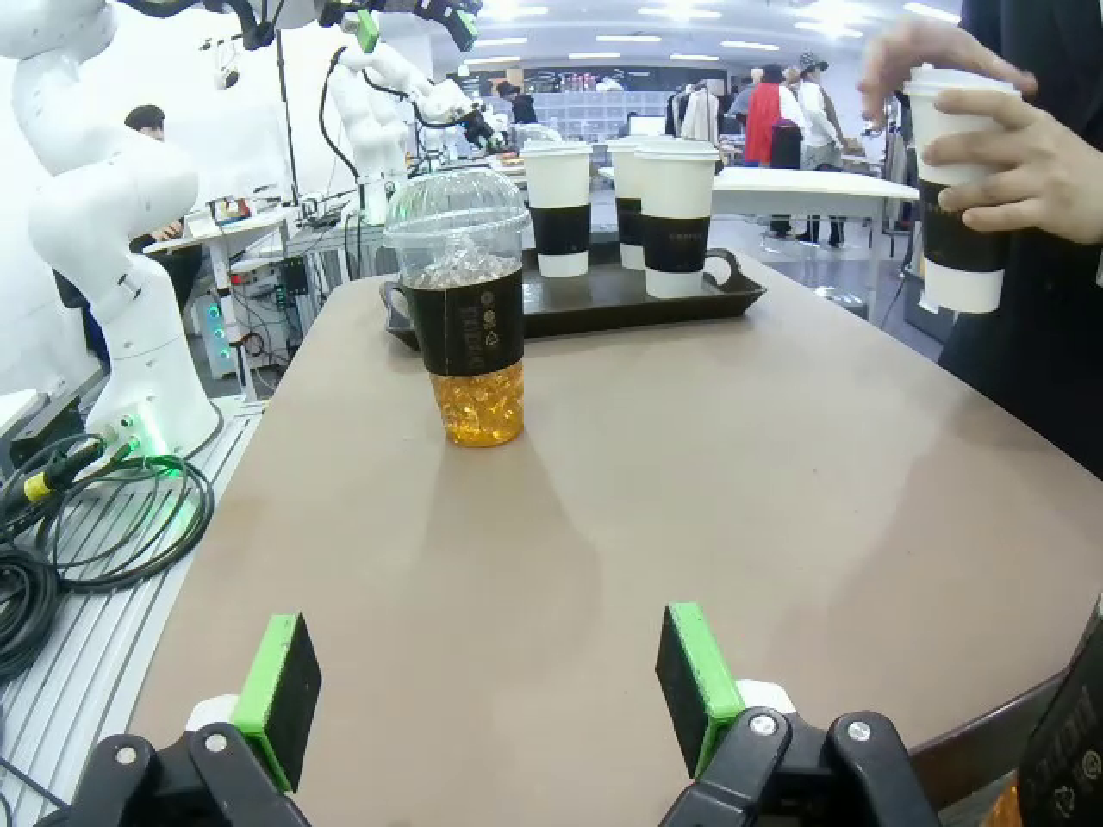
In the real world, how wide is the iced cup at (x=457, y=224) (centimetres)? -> 7.0 centimetres, roughly.
